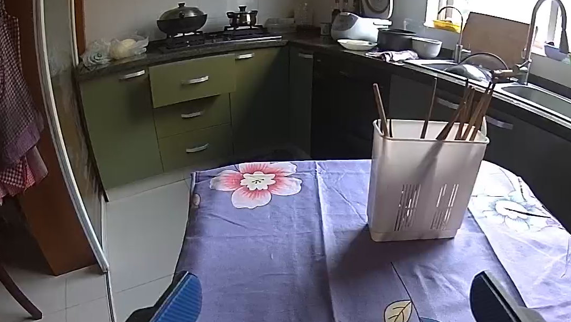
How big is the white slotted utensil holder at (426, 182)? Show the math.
Physical size ≈ 16.4 cm
Edges: (425, 238), (429, 123)
Apparent size = √((429 − 425)² + (238 − 123)²) = 115 px
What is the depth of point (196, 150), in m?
1.905
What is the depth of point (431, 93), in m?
1.167
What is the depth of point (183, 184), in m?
1.910
